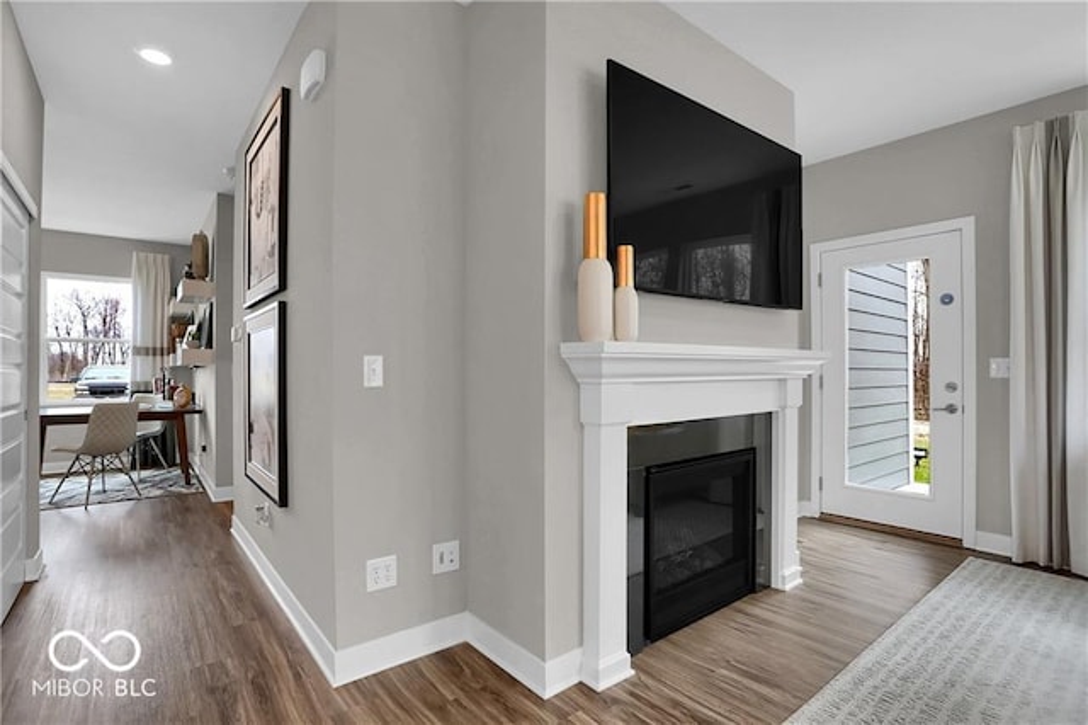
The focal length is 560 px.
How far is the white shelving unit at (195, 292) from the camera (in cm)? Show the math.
Endpoints: (175, 290), (214, 294)
True span ≈ 33.3 cm
Span in pixels = sqrt((214 - 175)^2 + (294 - 290)^2) = 39 px
Distance = focal length * true span / span in pixels = 560 * 33.3 / 39 = 478.2 cm
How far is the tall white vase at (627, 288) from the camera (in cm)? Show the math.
Endpoints: (626, 245), (626, 341)
True span ≈ 34.9 cm
Span in pixels = 341 - 245 = 96 px
Distance = focal length * true span / span in pixels = 560 * 34.9 / 96 = 203.6 cm
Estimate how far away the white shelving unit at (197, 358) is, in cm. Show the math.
Endpoints: (175, 357), (215, 357)
True span ≈ 33.5 cm
Span in pixels = 215 - 175 = 40 px
Distance = focal length * true span / span in pixels = 560 * 33.5 / 40 = 469.0 cm
